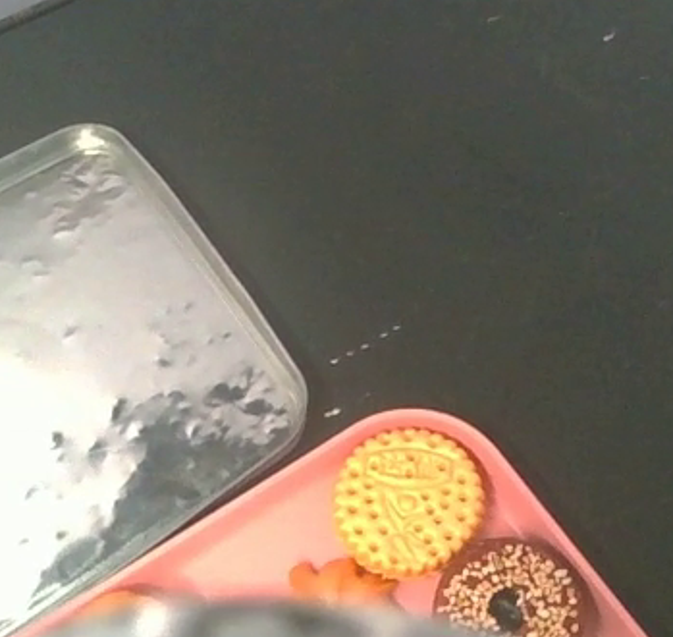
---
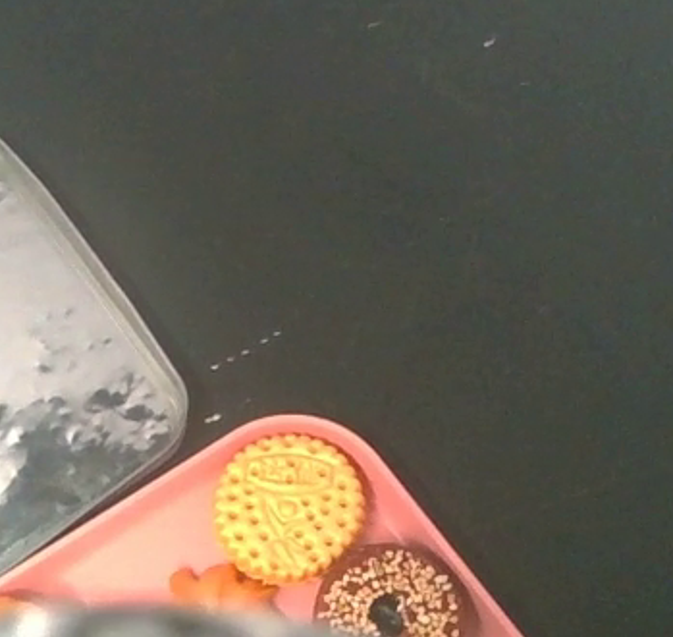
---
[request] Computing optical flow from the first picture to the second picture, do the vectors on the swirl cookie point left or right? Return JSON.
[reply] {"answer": "left"}
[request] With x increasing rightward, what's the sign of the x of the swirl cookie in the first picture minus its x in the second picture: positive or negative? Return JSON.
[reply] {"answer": "positive"}
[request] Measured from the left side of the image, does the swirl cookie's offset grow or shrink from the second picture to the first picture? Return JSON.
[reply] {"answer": "grow"}
